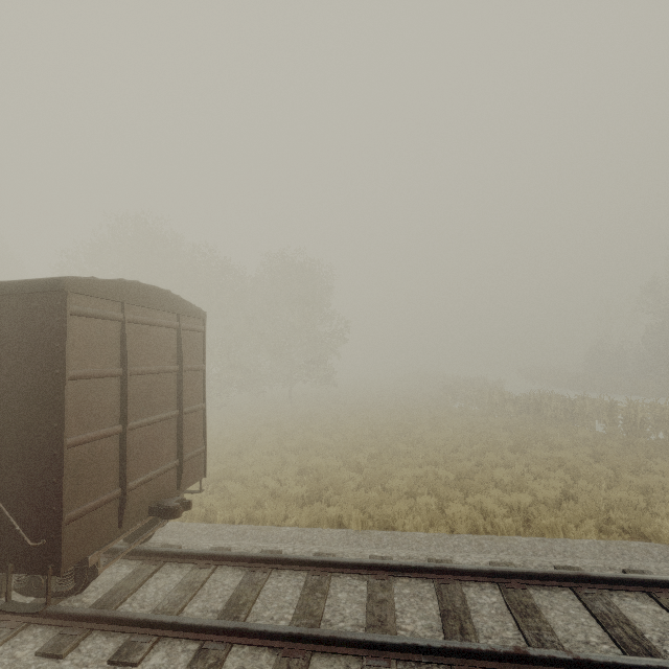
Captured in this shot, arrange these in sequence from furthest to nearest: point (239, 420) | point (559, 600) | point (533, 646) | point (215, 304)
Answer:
1. point (215, 304)
2. point (239, 420)
3. point (559, 600)
4. point (533, 646)

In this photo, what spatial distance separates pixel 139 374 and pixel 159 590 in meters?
3.52

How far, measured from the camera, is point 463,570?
5.39 metres

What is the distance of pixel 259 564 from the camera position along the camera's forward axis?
5.89 meters

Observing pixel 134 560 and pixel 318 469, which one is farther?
pixel 318 469

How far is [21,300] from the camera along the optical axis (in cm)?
438

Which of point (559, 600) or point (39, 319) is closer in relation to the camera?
point (39, 319)

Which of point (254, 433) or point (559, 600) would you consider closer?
point (559, 600)

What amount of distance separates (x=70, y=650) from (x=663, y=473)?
600 inches

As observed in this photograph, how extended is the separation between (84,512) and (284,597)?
3.16m

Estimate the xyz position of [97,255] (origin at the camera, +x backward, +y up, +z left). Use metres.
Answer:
(-26.31, 6.21, 18.62)

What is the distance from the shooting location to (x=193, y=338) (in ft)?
23.6

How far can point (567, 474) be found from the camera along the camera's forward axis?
10250 mm

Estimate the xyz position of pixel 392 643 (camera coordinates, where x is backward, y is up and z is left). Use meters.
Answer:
(-4.04, -3.73, -0.70)

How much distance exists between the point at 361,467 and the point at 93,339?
10235 millimetres

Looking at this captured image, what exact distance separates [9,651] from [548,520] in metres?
9.43

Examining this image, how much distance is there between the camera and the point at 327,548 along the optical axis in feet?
21.5

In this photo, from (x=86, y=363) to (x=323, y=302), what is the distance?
92.4 feet

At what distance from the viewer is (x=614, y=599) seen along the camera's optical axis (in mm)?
4922

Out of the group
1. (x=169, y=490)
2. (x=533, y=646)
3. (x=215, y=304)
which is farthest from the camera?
(x=215, y=304)

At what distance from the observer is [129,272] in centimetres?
2716

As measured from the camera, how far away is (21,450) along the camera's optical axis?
4.24 meters

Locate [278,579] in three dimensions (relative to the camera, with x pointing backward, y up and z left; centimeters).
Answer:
(-561, -411, 94)
